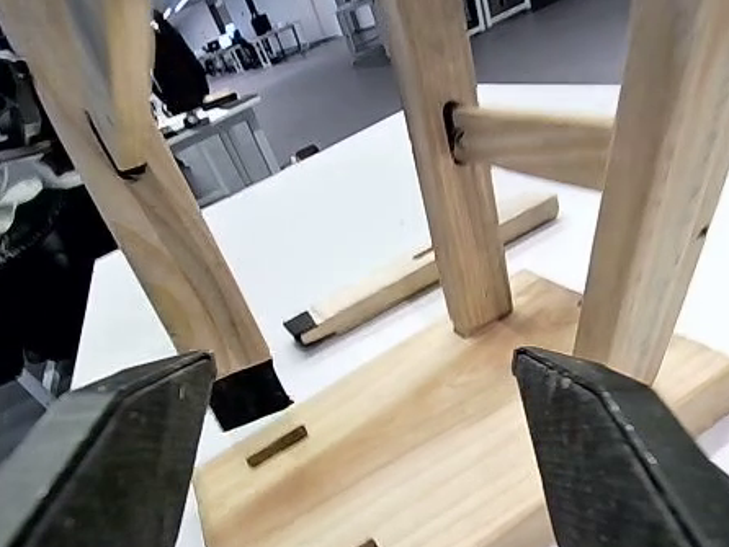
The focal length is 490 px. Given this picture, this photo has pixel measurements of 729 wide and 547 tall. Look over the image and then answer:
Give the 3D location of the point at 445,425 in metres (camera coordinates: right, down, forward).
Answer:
(0.039, 0.074, 0.234)

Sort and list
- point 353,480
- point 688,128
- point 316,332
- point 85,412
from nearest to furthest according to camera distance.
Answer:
point 85,412 < point 688,128 < point 353,480 < point 316,332

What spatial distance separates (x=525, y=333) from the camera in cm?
27.4

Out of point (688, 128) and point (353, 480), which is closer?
point (688, 128)

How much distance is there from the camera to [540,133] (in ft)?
0.648

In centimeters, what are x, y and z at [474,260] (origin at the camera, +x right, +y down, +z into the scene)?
(6.0, -0.6, 27.4)

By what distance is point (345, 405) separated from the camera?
270 millimetres

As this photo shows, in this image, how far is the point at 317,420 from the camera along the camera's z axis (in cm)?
26.7

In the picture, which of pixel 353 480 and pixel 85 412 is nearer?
pixel 85 412

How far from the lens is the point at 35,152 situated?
24.7 centimetres

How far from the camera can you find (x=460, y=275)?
0.898 feet

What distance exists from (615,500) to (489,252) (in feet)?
0.721

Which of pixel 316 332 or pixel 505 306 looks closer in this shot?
pixel 505 306

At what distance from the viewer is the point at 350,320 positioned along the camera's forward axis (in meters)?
0.384

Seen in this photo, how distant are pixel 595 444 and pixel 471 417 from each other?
173mm

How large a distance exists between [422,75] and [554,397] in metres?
0.197

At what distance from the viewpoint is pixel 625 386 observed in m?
0.072

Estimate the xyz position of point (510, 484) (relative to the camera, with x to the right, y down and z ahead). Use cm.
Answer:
(5.9, 8.5, 19.5)

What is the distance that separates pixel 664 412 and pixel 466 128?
7.66 inches

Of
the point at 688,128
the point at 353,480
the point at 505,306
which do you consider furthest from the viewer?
the point at 505,306

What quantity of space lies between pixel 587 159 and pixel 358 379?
167 mm

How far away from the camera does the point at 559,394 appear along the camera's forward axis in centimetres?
8.0

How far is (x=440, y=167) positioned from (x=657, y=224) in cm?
12.2
